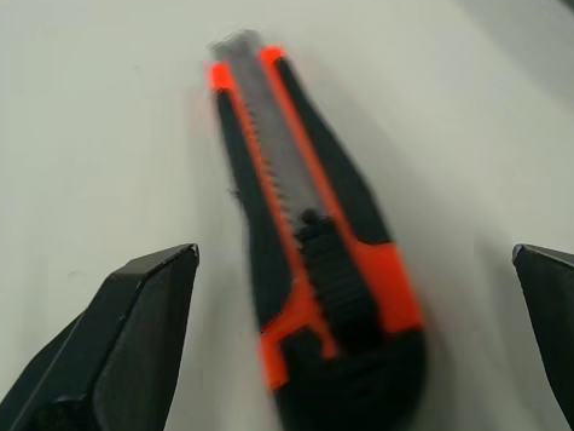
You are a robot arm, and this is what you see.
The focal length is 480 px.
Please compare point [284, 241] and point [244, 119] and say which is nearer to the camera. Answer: Point [284, 241].
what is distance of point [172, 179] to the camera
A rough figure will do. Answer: Roughly 6 inches.
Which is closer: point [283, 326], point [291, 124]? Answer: Point [283, 326].
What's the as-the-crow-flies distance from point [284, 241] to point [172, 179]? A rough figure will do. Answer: Roughly 2 inches.
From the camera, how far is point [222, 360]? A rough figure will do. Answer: Roughly 4 inches.
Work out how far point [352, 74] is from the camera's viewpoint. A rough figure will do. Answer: Roughly 6 inches.
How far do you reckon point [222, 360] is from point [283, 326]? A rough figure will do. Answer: Roughly 1 inch.
